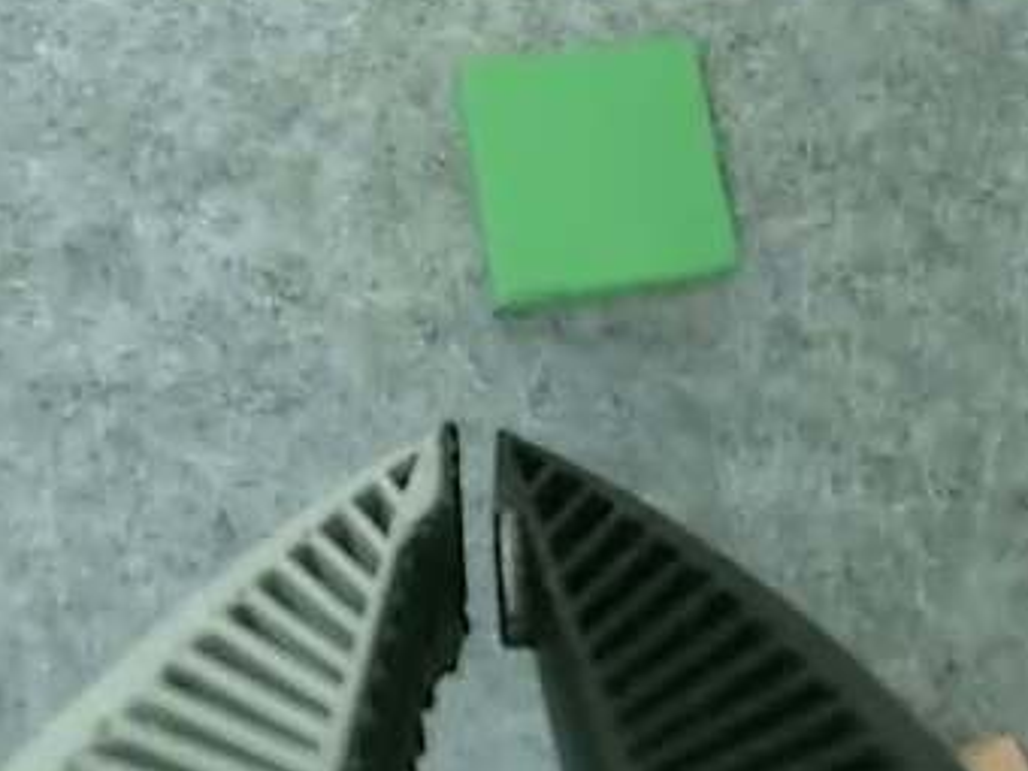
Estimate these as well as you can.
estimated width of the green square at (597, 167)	32 millimeters.
